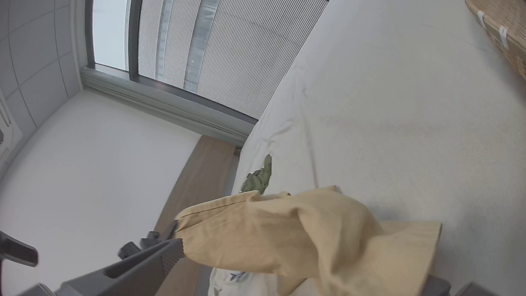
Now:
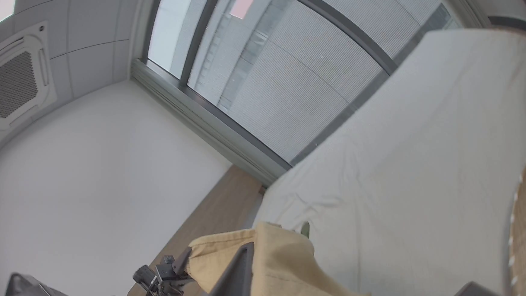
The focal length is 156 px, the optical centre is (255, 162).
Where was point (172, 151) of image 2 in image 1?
[141, 140]
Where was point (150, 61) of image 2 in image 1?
[97, 64]
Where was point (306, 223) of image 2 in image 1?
[268, 156]
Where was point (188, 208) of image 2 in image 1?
[168, 187]
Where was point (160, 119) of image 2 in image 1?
[121, 115]
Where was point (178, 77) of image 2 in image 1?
[127, 69]
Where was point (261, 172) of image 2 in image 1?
[232, 135]
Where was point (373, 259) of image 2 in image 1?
[325, 154]
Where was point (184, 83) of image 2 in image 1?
[135, 72]
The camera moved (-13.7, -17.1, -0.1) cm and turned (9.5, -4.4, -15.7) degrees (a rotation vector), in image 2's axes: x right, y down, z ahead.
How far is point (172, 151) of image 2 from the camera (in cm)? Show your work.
In image 1: (141, 140)
Lens distortion: too large to triangulate
Depth by eye ≈ 151.2 cm
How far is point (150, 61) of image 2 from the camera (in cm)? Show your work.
In image 1: (97, 64)
Lens distortion: too large to triangulate
Depth by eye ≈ 176.8 cm
